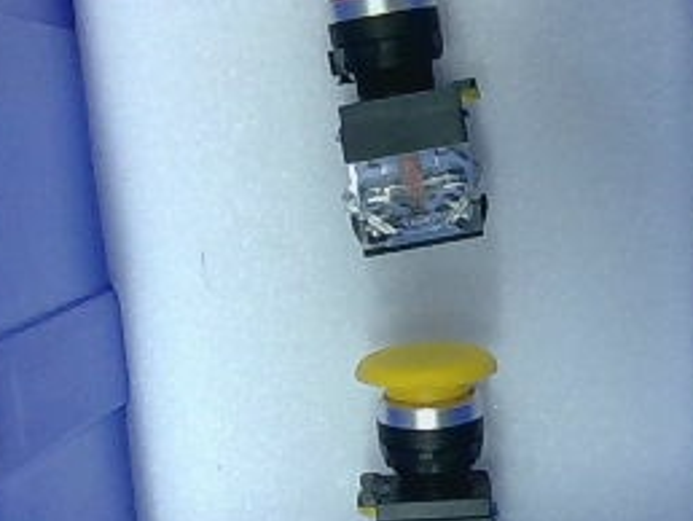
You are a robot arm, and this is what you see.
What's the distance to the spot at <84, 259> from the camera position, in mm? Return JSON. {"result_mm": 345}
Please tell me the depth of the spot at <57, 382> as seen from the camera. Give it in mm. Return JSON. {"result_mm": 315}
What depth does the camera see the spot at <423, 393> at, in mm? Return JSON. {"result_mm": 328}
